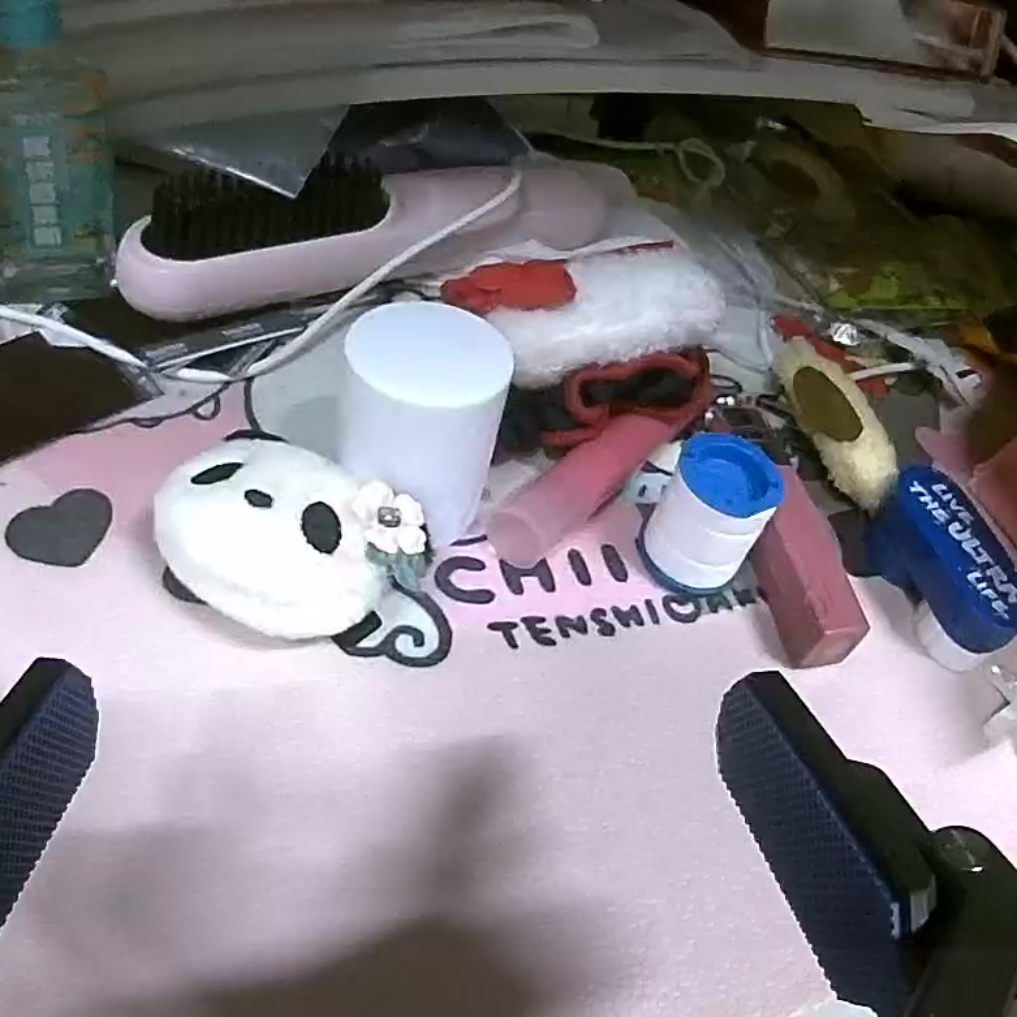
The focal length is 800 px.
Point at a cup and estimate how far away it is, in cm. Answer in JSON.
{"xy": [426, 396], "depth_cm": 17.3}
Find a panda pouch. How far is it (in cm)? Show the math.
Position in the image: (267, 541)
Edge pixels: (160, 487), (390, 587)
Size in the image = sqrt((390 - 160)^2 + (587 - 487)^2) = 251 px
Actual size: about 5.7 cm
Distance = focal length * actual size / size in the image = 800 * 5.7 / 251 = 18.2 cm
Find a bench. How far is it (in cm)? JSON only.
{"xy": [267, 798], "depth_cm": 15.4}
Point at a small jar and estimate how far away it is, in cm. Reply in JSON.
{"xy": [705, 505], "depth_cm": 18.4}
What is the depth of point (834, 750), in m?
0.08
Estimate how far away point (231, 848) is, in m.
0.14
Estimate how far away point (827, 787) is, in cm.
7.8
